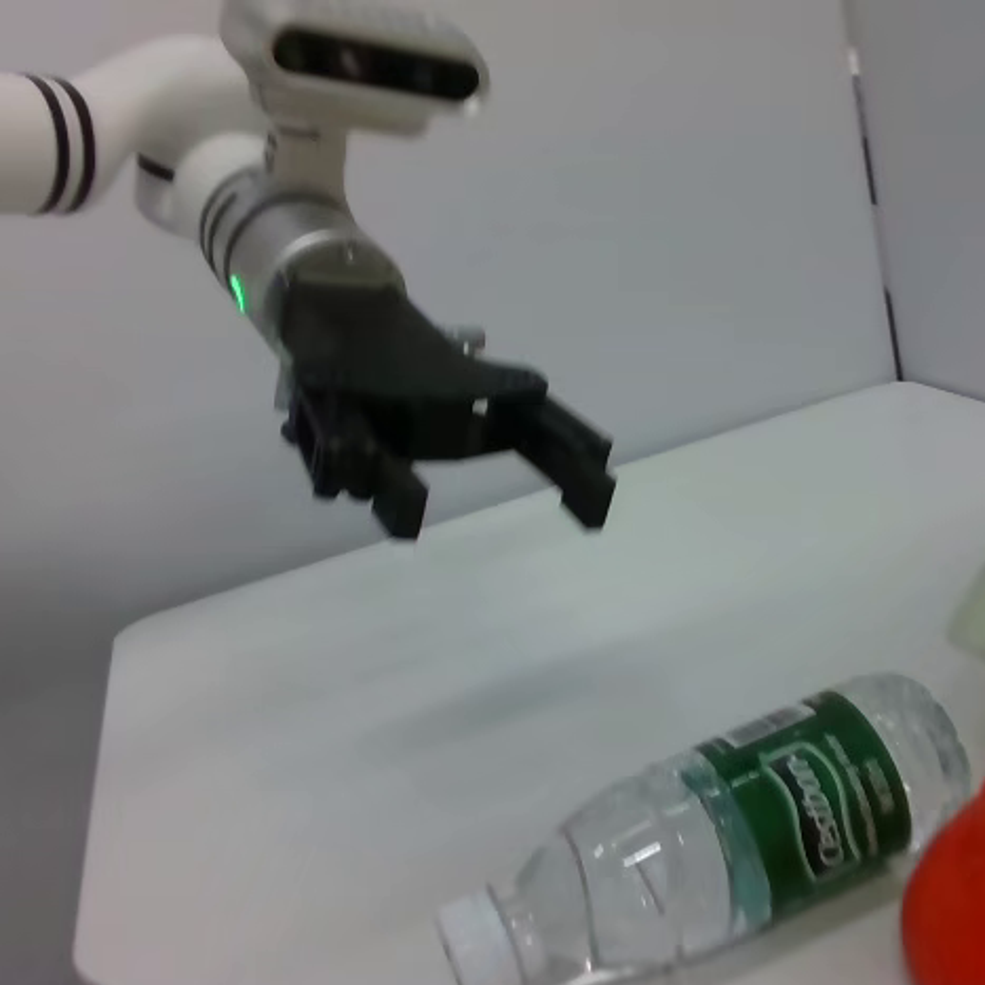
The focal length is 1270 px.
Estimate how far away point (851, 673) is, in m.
0.567
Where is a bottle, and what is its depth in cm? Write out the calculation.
Pixel: (737, 823)
Endpoints: (452, 967), (955, 734)
Apparent size = √((955 − 452)² + (967 − 734)²) = 554 px
Physical size ≈ 17.7 cm
Depth = focal length × physical size / apparent size = 1270 × 17.7 / 554 = 40.6 cm
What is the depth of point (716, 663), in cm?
60.5
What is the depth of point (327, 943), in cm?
46.6
